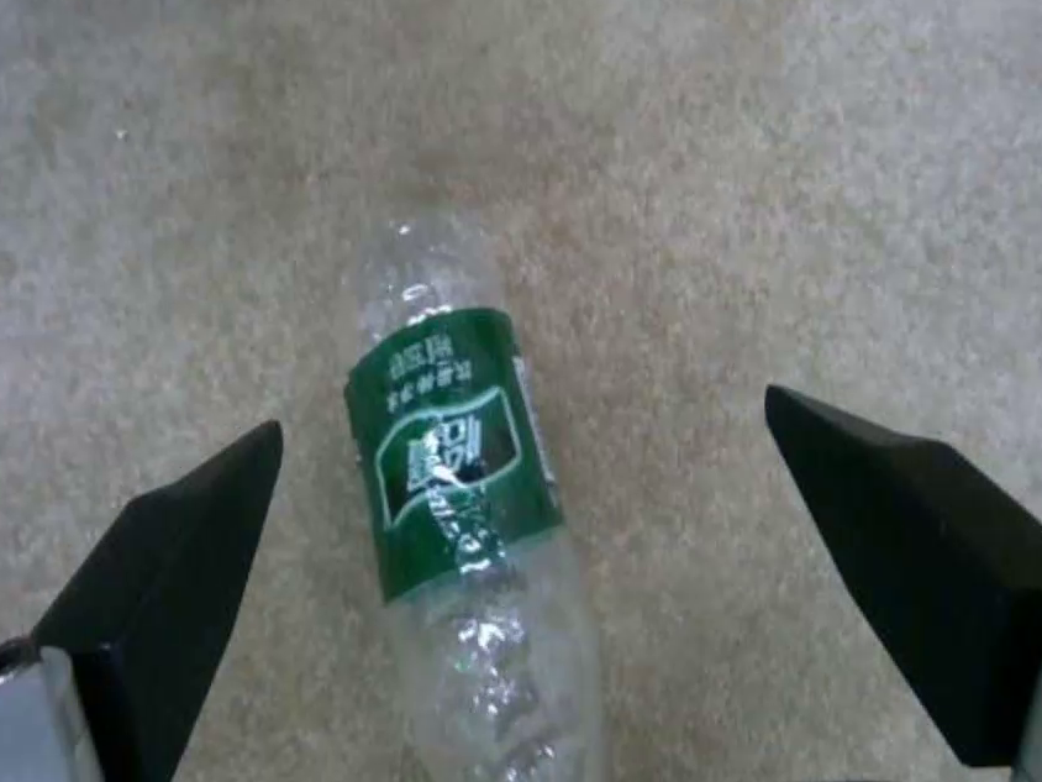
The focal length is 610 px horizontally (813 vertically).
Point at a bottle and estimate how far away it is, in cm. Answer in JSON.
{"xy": [491, 633], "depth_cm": 17.7}
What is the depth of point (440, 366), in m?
0.19
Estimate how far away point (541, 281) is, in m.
0.26
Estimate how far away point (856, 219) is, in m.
0.28
